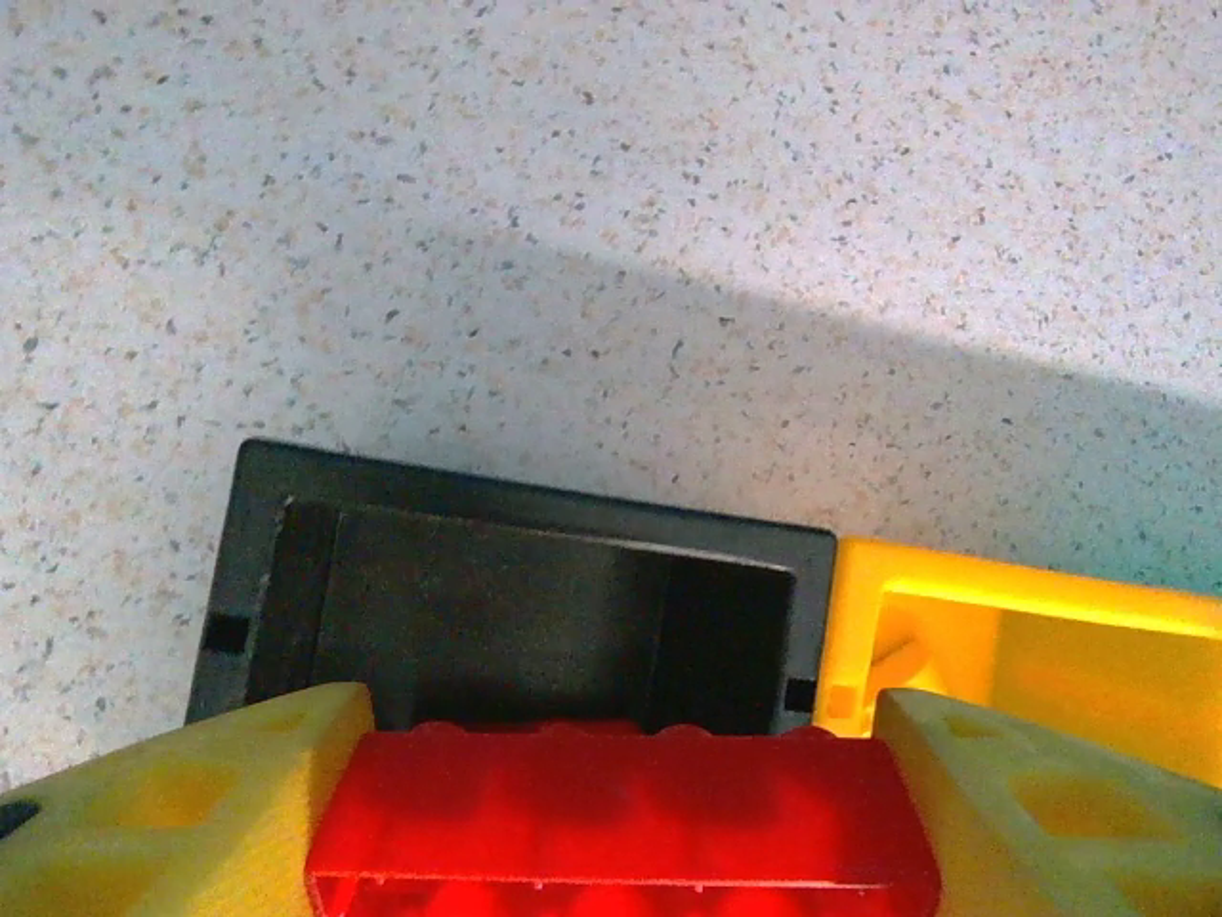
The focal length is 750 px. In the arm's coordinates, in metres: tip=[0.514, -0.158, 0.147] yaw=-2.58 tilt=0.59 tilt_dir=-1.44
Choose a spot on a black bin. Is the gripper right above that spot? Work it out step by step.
Black bin: pixel (516, 574)
Spot straight below the gripper: (620, 730)
Error right in the picture: about 0.002 m
Error up in the picture: about 0.007 m
Picture right, in the arm's axes = (cos(yaw), sin(yaw)) = (cos(-2.58), sin(-2.58)) = (-0.846, -0.533)
Picture up, in the arm's axes = (-sin(yaw), cos(yaw)) = (0.533, -0.846)
Move = error right * picture right + error up * picture up = 0.002 * (-0.846, -0.533) + 0.007 * (0.533, -0.846) = (0.002, -0.007) m
Target = tip + move = (0.514, -0.158) + (0.002, -0.007) = (0.516, -0.165) m
Distance to move = sqrt(0.002^2 + (-0.007)^2) = 0.007 m
Lined up (within 0.02 m)? 0.007 < 0.02, so yes
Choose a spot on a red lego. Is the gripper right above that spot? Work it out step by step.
Red lego: pixel (621, 822)
Spot straight below the gripper: (620, 730)
Error right in the picture: about -0.004 m
Error up in the picture: about -0.006 m
Picture right, in the arm's axes = (cos(yaw), sin(yaw)) = (cos(-2.58), sin(-2.58)) = (-0.846, -0.533)
Picture up, in the arm's axes = (-sin(yaw), cos(yaw)) = (0.533, -0.846)
Move = error right * picture right + error up * picture up = -0.004 * (-0.846, -0.533) + (-0.006) * (0.533, -0.846) = (0.000, 0.007) m
Target = tip + move = (0.514, -0.158) + (0.000, 0.007) = (0.514, -0.151) m
Distance to move = sqrt(0.000^2 + 0.007^2) = 0.007 m
Lined up (within 0.02 m)? 0.007 < 0.02, so yes
